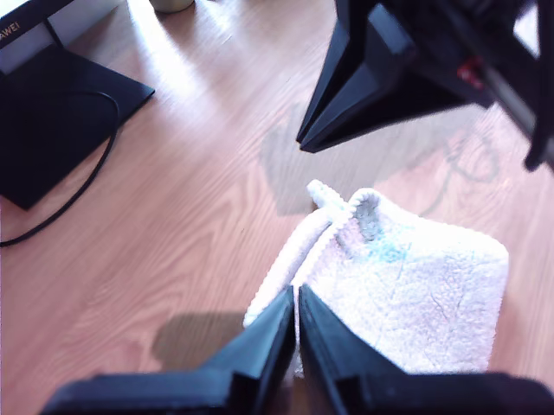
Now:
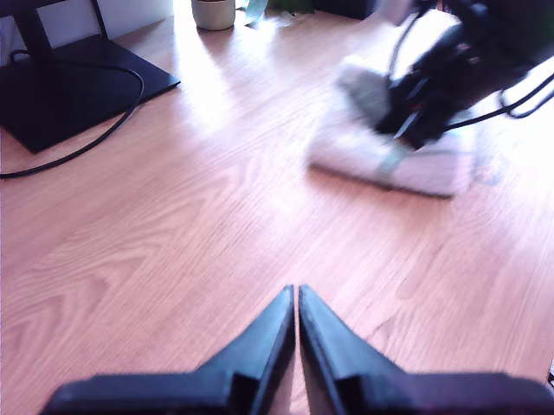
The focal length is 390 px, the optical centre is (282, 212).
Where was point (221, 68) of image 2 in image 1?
[193, 63]
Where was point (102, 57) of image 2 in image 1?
[64, 74]
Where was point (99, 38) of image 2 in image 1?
[55, 50]
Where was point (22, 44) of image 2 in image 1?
out of view
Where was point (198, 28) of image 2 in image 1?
[157, 12]
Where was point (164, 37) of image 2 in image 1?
[123, 32]
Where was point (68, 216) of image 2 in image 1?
[83, 278]
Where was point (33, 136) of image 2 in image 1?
[20, 190]
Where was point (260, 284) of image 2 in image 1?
hidden
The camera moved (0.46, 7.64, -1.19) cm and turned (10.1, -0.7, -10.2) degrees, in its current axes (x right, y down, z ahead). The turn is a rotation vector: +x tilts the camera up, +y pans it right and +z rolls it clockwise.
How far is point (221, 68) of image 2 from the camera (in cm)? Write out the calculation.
In image 1: (193, 63)
Lens distortion: small
Corrected for the turn = (193, 63) rotated by (-10.1, 0.7, 10.2) degrees = (223, 125)
Disparity in y = 125 - 68 = 57 px
Pixels from centre = 125 - 212 = -87 px
Depth = (focal length · move down - pixels from centre · move ahead) / disparity = (390 · 7.64 - (-87) · (-1.19)) / 57 = (2979.6 - 103.53) / 57 = 2876.07 / 57 = 50.5 cm
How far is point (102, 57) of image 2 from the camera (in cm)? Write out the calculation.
In image 1: (64, 74)
Lens distortion: small
Corrected for the turn = (64, 74) rotated by (-10.1, 0.7, 10.2) degrees = (102, 115)
Disparity in y = 115 - 57 = 58 px
Pixels from centre = 115 - 212 = -97 px
Depth = (focal length · move down - pixels from centre · move ahead) / disparity = (390 · 7.64 - (-97) · (-1.19)) / 58 = (2979.6 - 115.43) / 58 = 2864.17 / 58 = 49.4 cm
